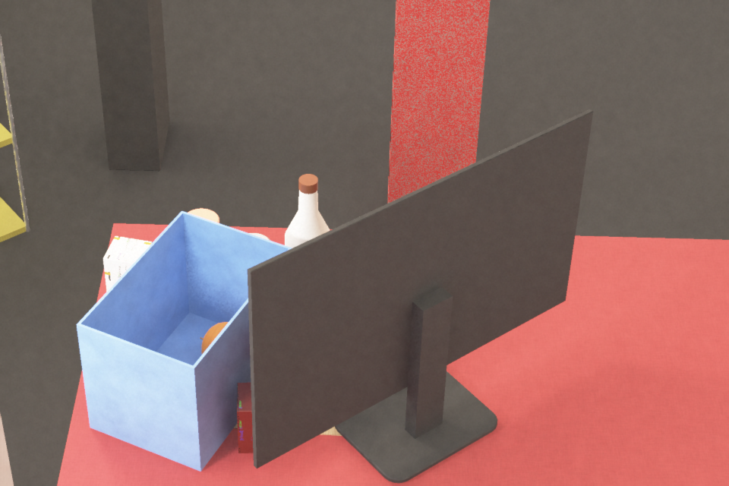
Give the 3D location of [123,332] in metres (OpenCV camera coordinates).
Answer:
(-0.376, 0.139, 2.406)

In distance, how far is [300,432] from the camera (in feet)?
7.338

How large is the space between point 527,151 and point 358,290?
1.057 feet

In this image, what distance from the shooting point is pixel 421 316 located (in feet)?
7.313

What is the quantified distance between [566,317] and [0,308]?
1.786 metres

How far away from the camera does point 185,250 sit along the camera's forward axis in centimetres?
252.2

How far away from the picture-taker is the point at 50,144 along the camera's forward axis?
4.426m

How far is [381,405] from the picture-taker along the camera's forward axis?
244.7 centimetres

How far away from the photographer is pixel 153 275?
2.441 m

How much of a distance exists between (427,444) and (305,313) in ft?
1.330

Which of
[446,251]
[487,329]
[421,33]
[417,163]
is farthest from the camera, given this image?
[417,163]

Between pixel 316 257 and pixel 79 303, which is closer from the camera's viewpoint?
pixel 316 257

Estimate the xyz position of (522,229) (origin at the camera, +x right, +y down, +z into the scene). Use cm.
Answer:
(23.7, -2.0, 231.6)

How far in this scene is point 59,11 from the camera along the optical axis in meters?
4.972

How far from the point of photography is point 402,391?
247.2cm

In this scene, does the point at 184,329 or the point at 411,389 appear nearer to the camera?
the point at 411,389

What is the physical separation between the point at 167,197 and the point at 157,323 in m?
1.777
